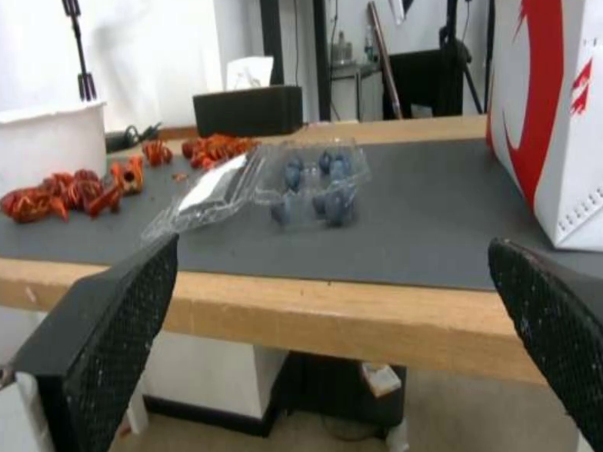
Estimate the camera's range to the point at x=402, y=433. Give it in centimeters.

around 112.5 centimeters

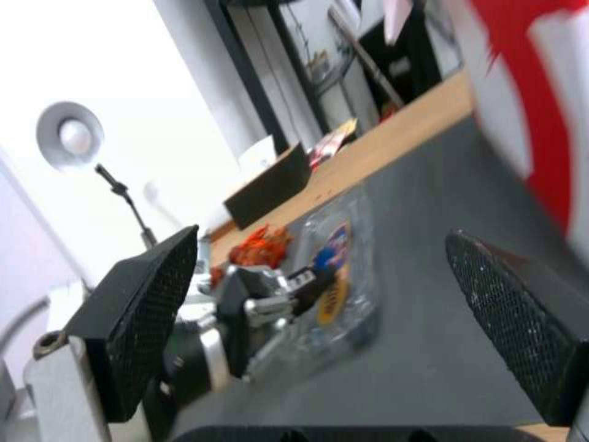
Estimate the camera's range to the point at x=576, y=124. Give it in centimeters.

around 15.3 centimeters

